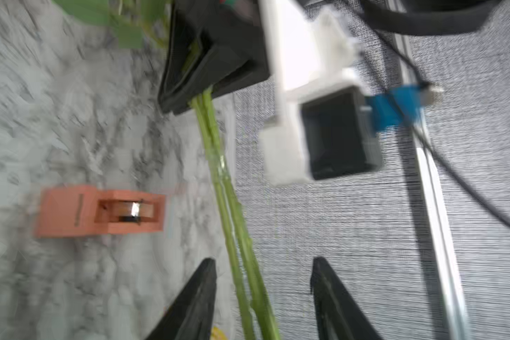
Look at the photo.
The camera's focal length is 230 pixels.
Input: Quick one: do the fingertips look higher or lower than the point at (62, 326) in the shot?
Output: higher
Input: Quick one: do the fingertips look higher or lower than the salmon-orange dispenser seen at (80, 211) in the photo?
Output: lower
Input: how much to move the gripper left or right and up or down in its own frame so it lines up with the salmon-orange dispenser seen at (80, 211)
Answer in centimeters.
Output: left 17.3 / down 6.3
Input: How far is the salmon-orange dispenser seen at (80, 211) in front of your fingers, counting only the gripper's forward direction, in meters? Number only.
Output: 0.102
